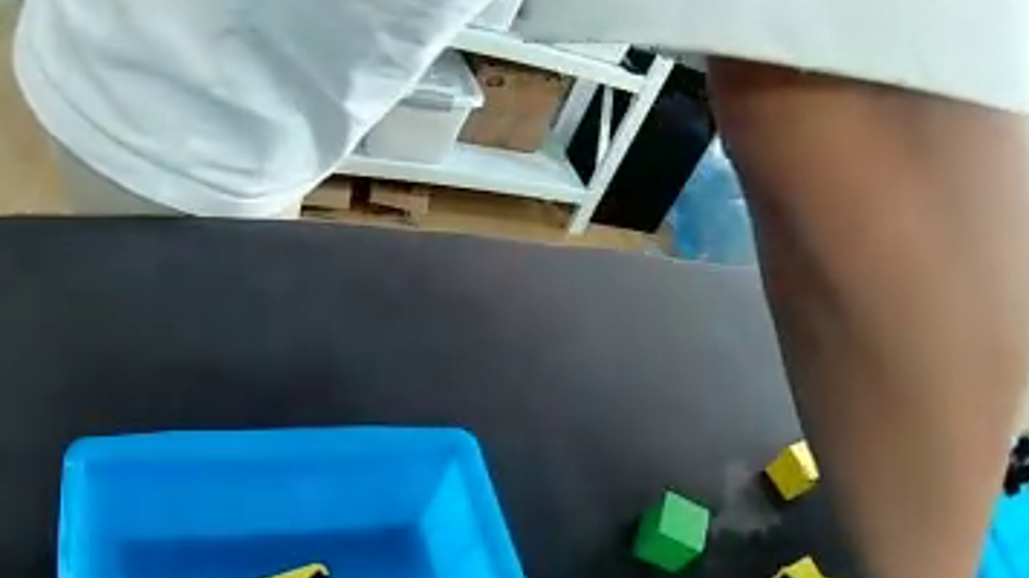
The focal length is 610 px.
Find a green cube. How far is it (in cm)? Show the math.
Location: (674, 533)
Edges: (657, 564), (690, 500)
Size in pixels = √((690 − 657)² + (564 − 500)²) = 72 px
Physical size ≈ 4.1 cm
Depth = focal length × physical size ÷ size in pixels = 610 × 4.1 ÷ 72 = 34.7 cm
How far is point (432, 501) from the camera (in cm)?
27.3
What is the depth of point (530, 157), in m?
1.790
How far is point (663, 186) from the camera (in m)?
1.934
